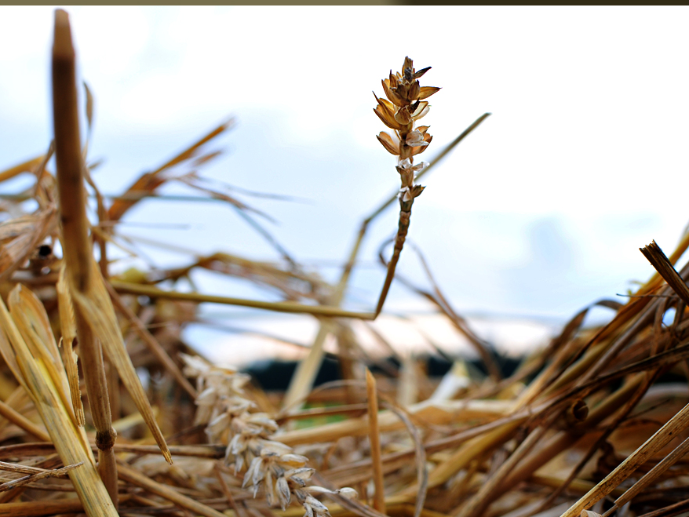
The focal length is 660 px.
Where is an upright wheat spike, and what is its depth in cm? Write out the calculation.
Position in the image: (402, 145)
Endpoints: (378, 314), (408, 57)
Span in the image = √((408 − 378)² + (314 − 57)²) = 259 px
Physical span ≈ 7.6 cm
Distance from the camera = focal length × physical span / span in the image = 660 × 7.6 / 259 = 19.4 cm
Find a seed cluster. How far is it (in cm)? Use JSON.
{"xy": [253, 441], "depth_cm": 24.9}
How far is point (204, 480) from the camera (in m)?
0.31
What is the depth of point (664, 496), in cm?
26.5
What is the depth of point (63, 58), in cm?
14.3
